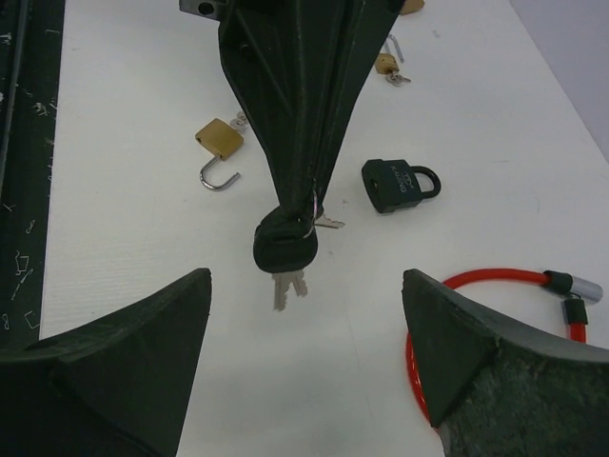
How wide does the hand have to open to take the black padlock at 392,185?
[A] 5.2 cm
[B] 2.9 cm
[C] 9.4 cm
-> [A]
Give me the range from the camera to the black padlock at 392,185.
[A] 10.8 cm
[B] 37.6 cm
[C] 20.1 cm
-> [B]
